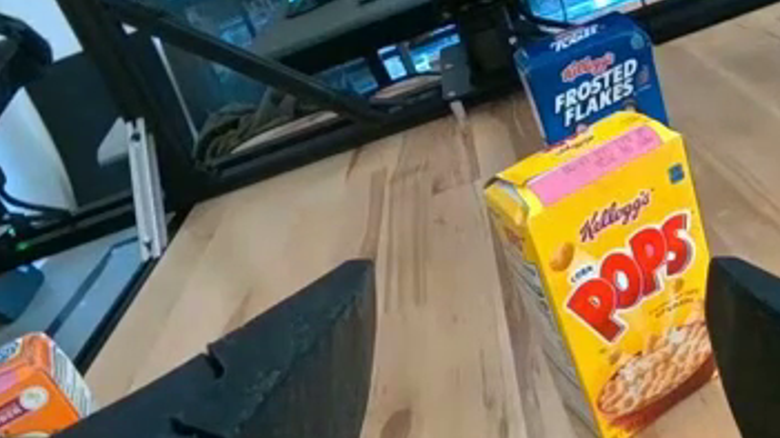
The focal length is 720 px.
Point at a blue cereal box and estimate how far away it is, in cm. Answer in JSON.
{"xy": [585, 70], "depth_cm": 41.7}
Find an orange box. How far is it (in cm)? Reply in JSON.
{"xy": [16, 396], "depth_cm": 27.8}
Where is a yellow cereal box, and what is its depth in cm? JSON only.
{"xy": [594, 214], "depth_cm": 27.2}
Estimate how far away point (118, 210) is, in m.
0.806
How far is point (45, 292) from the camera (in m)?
3.174
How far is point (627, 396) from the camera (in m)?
0.302
